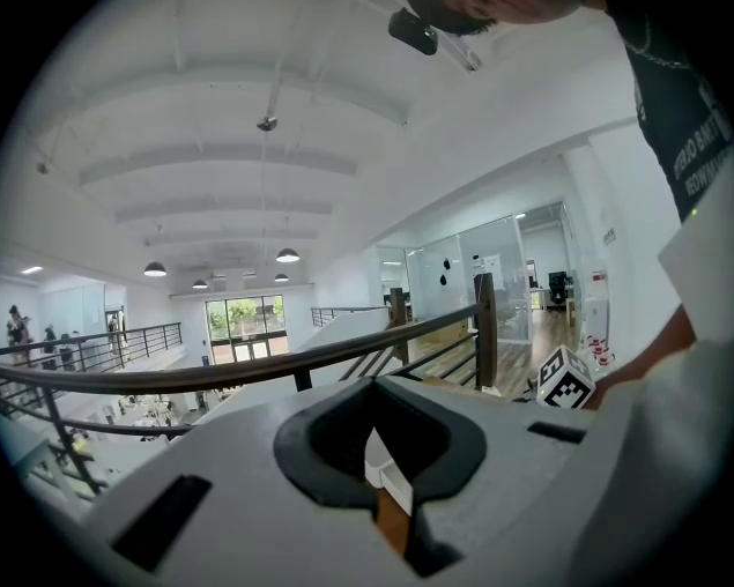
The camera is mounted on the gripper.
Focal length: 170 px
For the spot at column 451, row 351 and the spot at column 357, row 373, which is farther from the camera? Answer: the spot at column 451, row 351
For the spot at column 301, row 209 and the spot at column 356, row 342, which is farther from the camera? Answer: the spot at column 301, row 209
For the spot at column 215, row 203 and the spot at column 282, row 216, which is farther from the camera? Answer: the spot at column 282, row 216
depth from camera for the spot at column 293, row 176 Answer: 9.9 ft
Estimate how far the spot at column 356, row 342 lies from the spot at column 282, row 216 in the physical scene. Answer: 15.8 ft
